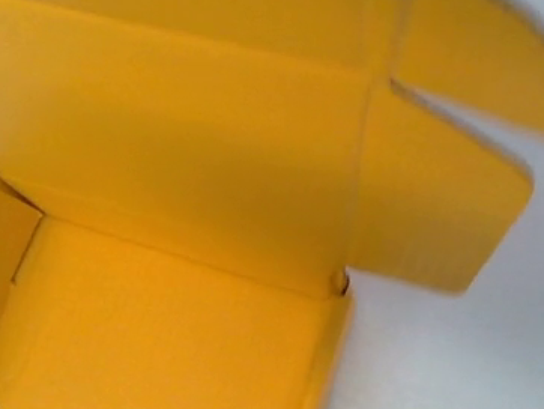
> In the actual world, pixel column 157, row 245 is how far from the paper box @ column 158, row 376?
52 mm
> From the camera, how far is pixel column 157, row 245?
243 mm
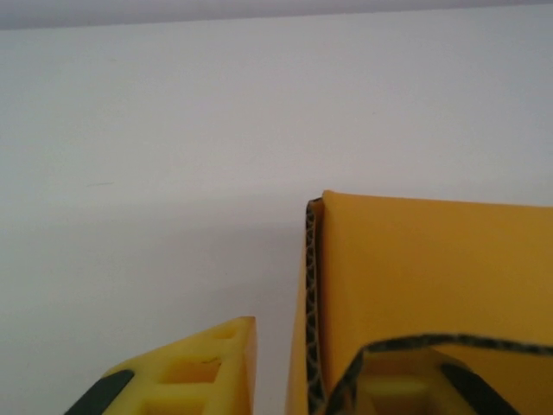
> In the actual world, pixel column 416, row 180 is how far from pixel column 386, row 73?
144 mm
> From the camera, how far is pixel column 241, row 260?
177 mm
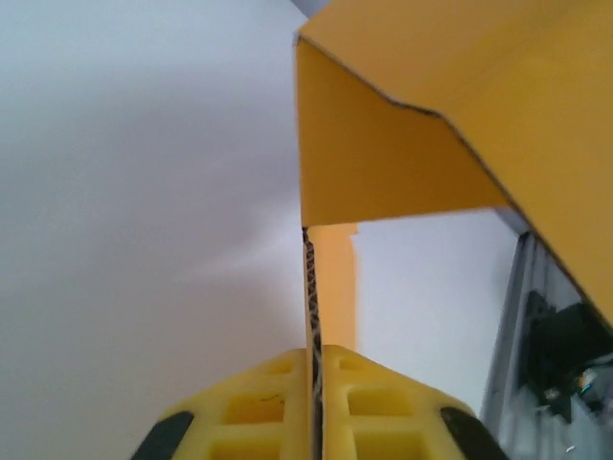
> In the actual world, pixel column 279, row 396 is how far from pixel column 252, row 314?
190 mm
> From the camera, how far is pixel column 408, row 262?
410 mm
